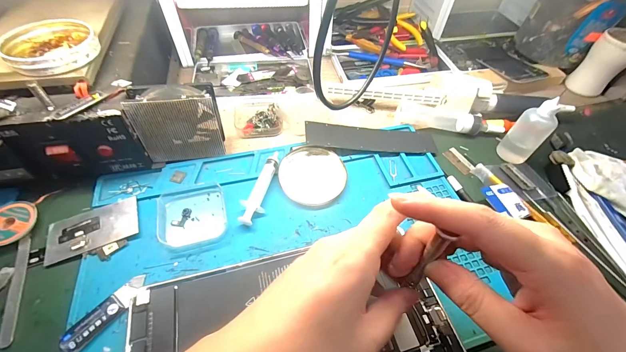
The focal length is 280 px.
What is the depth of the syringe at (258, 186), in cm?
30.4
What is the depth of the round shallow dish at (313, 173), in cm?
31.9
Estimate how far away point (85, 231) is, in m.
0.271
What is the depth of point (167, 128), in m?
0.291
